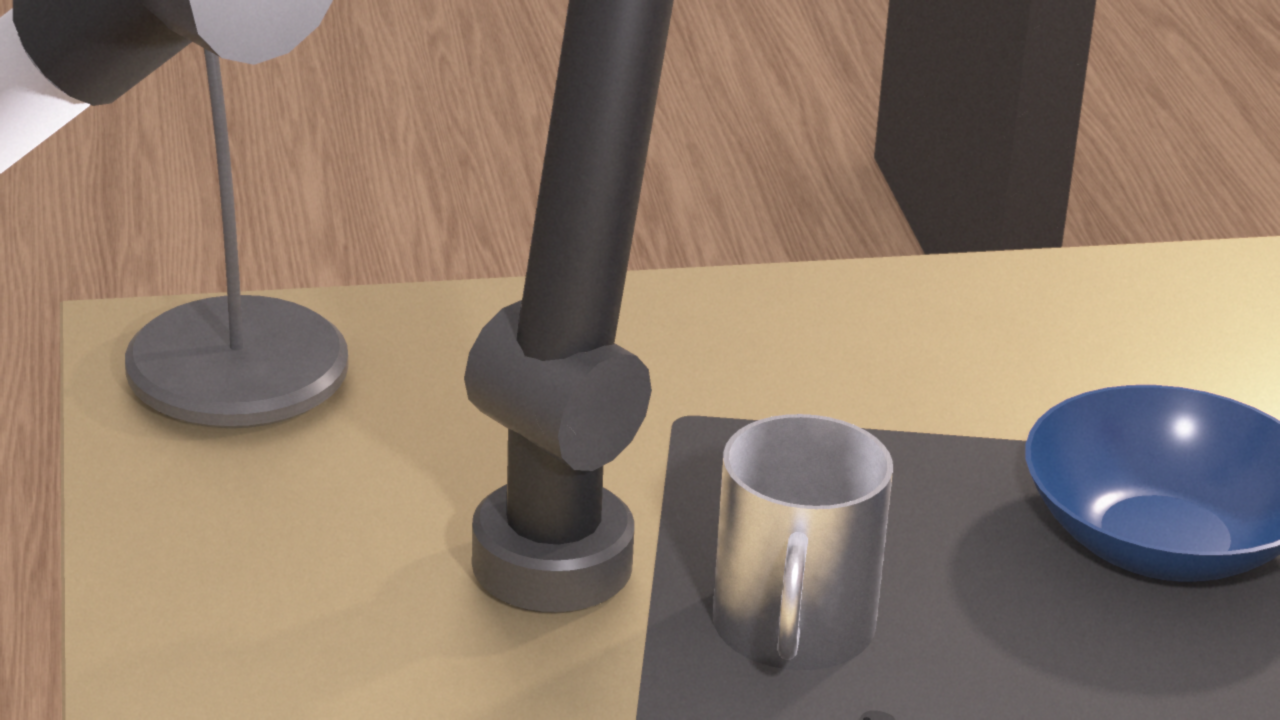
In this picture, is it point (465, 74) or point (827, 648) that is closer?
point (827, 648)

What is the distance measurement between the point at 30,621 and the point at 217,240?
0.739 metres

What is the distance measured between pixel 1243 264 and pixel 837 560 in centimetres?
54.5

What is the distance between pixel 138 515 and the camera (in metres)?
1.559

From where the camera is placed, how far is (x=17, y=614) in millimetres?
2632

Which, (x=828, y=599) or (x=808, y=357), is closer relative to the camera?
(x=828, y=599)

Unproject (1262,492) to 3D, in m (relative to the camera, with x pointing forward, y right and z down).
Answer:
(1.592, 0.355, 0.076)

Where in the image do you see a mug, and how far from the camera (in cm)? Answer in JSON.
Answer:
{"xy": [801, 555], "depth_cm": 140.2}

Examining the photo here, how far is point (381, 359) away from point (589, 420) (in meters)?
0.301

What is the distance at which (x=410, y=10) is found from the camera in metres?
3.807

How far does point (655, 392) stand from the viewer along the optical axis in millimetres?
1690

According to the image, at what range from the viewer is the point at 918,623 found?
4.931 ft

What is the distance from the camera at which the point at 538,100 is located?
3.592 m

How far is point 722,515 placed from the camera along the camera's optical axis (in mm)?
1454

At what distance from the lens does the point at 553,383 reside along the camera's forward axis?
1429 millimetres

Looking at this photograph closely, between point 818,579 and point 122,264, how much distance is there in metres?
1.901

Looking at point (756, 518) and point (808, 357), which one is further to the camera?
point (808, 357)

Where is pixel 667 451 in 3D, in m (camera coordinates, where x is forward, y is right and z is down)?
(1.635, 0.016, 0.054)
